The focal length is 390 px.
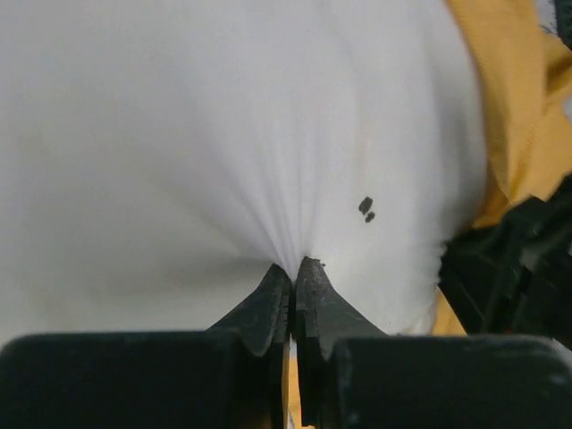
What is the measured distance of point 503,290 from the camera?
19.3 centimetres

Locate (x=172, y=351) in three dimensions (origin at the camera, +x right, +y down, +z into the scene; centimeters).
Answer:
(-1.0, 1.2, 3.3)

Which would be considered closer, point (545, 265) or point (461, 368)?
point (461, 368)

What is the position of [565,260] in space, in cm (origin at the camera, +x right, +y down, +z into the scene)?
(12.9, 2.1, 16.8)

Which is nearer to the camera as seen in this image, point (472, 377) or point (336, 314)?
point (472, 377)

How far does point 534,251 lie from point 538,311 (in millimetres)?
34

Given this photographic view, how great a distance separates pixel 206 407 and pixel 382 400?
14 millimetres

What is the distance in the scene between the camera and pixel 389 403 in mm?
29

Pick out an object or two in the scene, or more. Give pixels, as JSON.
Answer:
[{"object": "pillow", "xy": [148, 134]}]

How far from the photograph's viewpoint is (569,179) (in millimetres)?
180

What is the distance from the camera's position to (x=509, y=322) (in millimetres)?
197

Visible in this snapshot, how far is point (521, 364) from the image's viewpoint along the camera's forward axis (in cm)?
3.0

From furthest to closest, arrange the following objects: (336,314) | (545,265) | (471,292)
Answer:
1. (471,292)
2. (545,265)
3. (336,314)

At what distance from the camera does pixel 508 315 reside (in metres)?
0.20

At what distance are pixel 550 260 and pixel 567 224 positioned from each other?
0.02 m

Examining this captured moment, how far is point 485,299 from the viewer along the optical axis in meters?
0.22

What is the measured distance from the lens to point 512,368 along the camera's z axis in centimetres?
3.0
